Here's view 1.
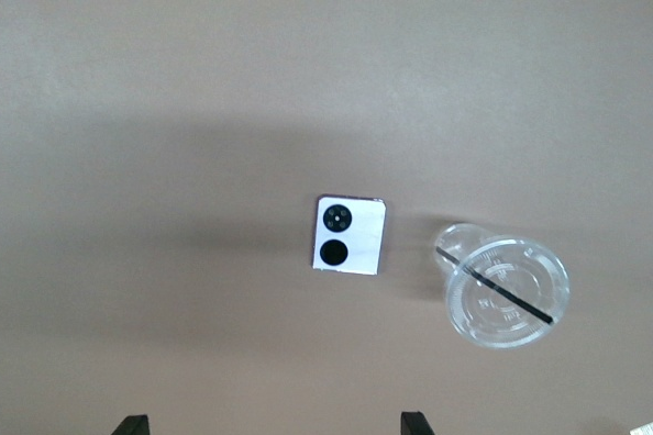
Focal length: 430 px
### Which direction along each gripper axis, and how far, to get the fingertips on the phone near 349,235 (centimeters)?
6.5 centimetres right, then 5.6 centimetres up, then 33.0 centimetres forward

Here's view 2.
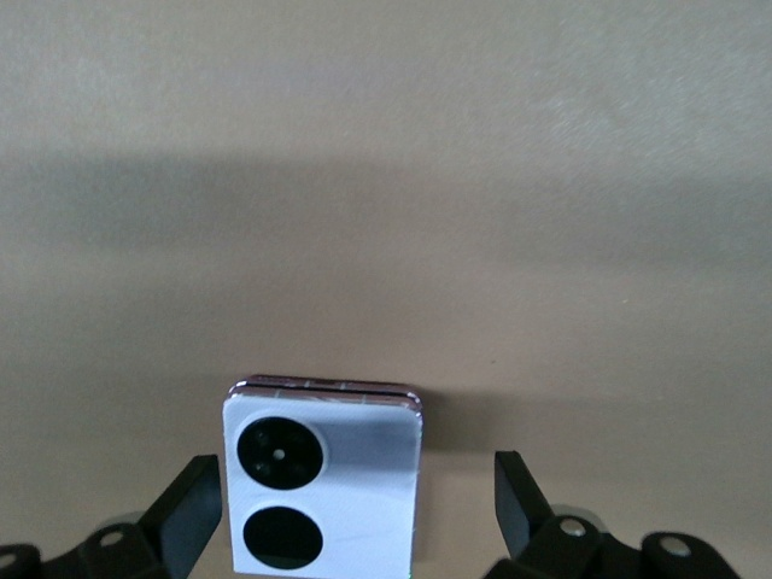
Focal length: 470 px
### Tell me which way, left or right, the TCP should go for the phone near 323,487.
left

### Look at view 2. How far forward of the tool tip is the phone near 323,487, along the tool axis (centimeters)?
0.9 centimetres

